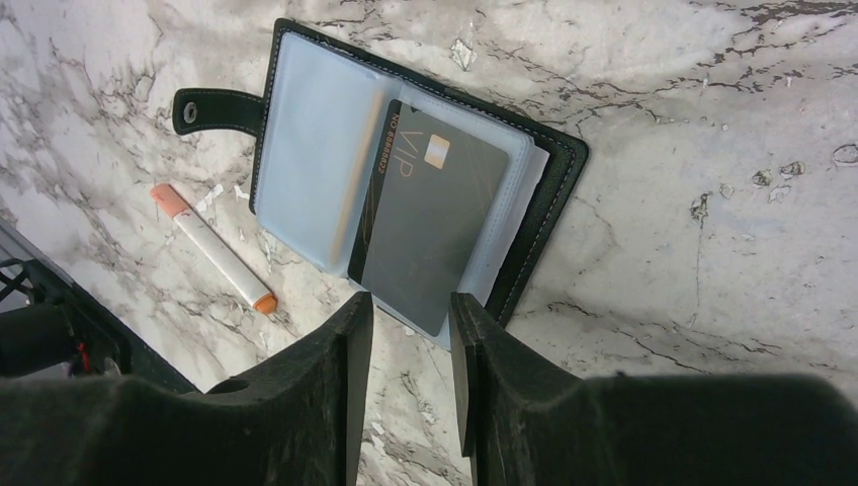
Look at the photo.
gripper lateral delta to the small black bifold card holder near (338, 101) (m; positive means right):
-0.032
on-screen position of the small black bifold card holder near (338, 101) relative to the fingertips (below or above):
above
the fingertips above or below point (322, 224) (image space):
below
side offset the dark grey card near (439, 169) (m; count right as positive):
0.010
